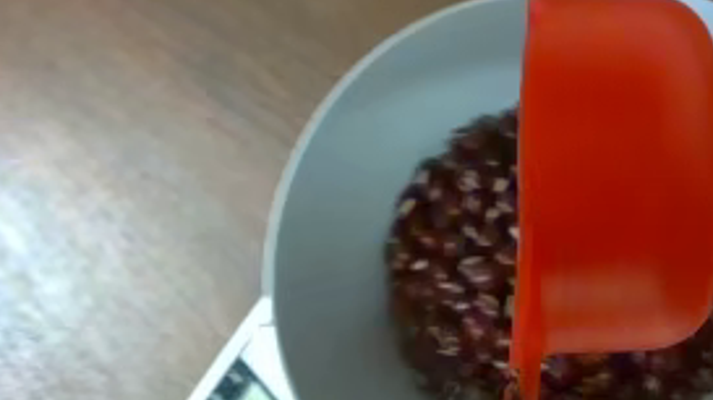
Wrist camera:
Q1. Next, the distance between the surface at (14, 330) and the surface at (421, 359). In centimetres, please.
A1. 20.4

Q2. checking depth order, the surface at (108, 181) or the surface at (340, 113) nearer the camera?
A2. surface at (340, 113)

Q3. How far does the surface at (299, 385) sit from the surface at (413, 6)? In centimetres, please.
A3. 14.9

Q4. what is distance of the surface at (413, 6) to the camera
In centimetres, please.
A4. 29.8

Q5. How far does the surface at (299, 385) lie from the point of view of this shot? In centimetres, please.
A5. 20.1

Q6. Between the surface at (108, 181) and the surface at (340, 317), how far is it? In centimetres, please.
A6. 16.6

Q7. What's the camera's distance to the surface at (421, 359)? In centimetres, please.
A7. 22.4

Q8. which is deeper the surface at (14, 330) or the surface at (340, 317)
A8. surface at (14, 330)

